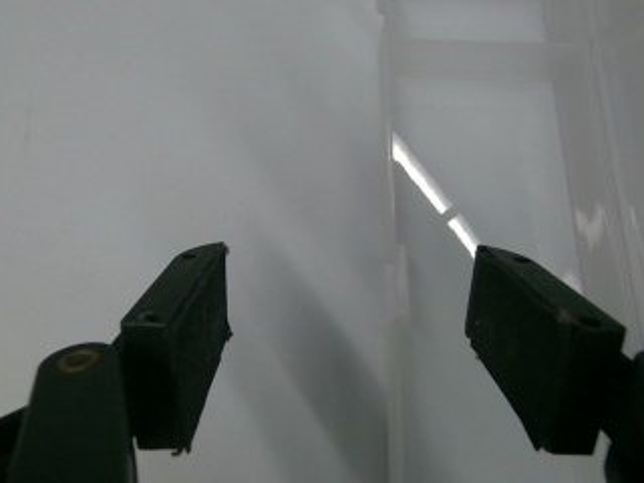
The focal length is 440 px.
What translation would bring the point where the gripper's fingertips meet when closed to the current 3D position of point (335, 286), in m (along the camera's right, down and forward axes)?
(0.000, 0.009, 0.037)

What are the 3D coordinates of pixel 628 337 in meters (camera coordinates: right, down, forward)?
(0.103, 0.032, 0.149)

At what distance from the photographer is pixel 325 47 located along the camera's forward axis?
17.4 centimetres

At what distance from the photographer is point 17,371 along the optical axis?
0.450 ft

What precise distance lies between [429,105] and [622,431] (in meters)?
0.131

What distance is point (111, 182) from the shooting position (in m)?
0.155

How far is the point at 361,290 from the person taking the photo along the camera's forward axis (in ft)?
0.490

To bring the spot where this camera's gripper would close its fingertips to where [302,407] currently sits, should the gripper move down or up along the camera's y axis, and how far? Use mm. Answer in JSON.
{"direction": "down", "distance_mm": 46}

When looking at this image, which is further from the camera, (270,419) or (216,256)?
(270,419)

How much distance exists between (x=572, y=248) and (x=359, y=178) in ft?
0.259

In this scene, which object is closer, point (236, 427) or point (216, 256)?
point (216, 256)

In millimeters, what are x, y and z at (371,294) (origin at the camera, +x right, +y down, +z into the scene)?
(17, 18, 149)

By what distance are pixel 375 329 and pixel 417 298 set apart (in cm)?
1.8

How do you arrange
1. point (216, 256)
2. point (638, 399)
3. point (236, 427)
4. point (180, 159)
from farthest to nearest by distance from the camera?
1. point (180, 159)
2. point (236, 427)
3. point (216, 256)
4. point (638, 399)

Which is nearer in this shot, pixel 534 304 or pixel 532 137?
pixel 534 304

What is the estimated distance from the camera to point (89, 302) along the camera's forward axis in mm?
144

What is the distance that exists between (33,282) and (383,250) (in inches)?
4.74

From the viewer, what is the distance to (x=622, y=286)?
6.05 inches

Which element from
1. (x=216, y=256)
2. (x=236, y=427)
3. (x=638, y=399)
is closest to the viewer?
(x=638, y=399)

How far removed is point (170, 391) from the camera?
69 mm

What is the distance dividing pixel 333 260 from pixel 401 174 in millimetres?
41

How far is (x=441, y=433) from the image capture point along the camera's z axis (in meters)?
0.139

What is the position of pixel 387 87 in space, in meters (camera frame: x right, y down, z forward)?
(0.025, -0.059, 0.170)

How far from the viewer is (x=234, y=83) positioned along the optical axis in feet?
0.552

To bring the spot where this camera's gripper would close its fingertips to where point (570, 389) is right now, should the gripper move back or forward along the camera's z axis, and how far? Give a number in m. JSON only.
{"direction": "back", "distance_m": 0.042}

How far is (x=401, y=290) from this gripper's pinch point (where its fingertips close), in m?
0.045

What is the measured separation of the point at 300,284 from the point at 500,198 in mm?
79
